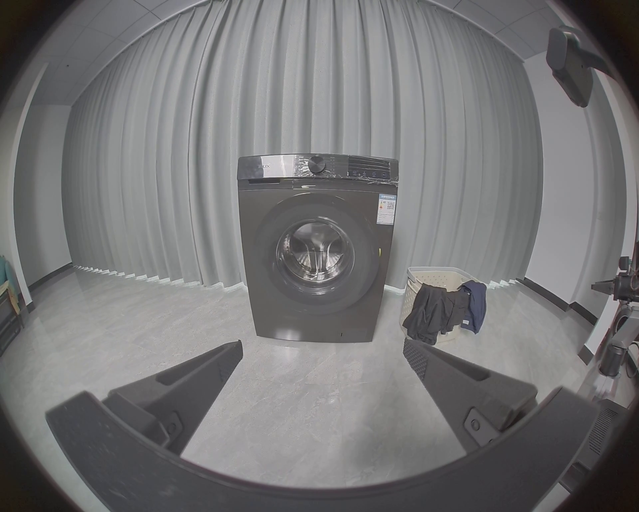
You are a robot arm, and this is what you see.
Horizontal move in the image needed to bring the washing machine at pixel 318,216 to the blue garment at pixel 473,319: right.
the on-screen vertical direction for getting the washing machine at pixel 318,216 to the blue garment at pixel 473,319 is down
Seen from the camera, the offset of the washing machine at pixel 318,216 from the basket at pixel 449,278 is 799 mm to the left, 279 mm up and 287 mm back.
